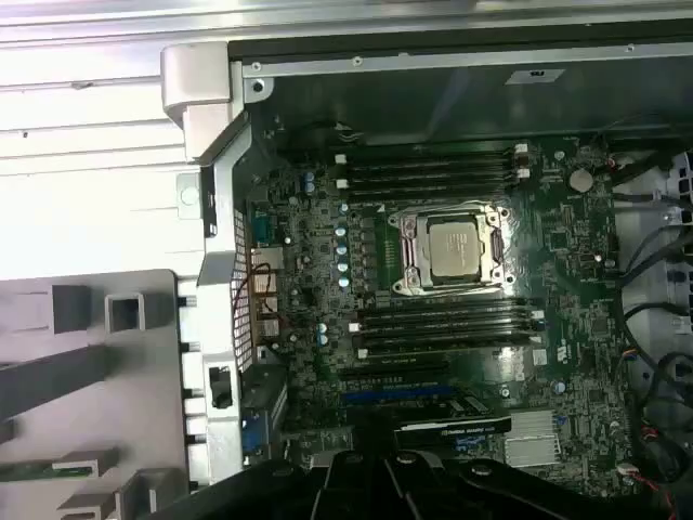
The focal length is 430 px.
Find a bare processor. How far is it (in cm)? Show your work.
Pixel: (454, 245)
Edge pixels: (453, 217), (457, 278)
Size in the image = √((457 - 453)² + (278 - 217)²) = 61 px
Physical size ≈ 5.1 cm
Depth = focal length · physical size / size in the image = 430 · 5.1 / 61 = 36.0 cm
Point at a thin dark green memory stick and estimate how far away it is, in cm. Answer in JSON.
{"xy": [43, 471], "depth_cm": 34.3}
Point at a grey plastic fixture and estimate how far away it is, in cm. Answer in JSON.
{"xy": [151, 391], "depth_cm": 36.3}
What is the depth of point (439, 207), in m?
0.359
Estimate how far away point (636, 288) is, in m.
0.362
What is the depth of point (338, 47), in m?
0.211
